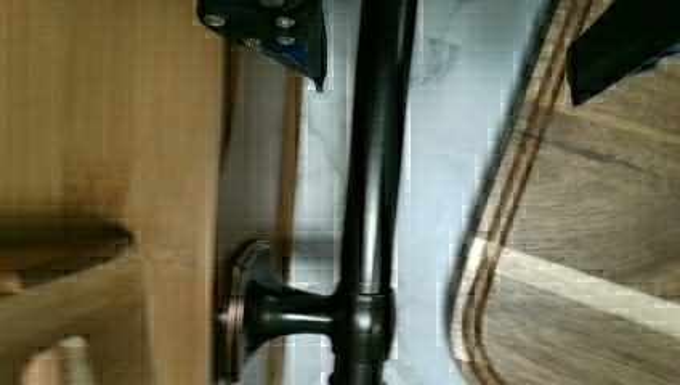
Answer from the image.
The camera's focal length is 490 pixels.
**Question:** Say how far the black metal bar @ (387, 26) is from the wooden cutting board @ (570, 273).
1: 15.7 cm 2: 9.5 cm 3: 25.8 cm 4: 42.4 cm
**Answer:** 1

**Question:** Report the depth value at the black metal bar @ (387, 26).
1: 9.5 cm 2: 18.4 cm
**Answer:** 2

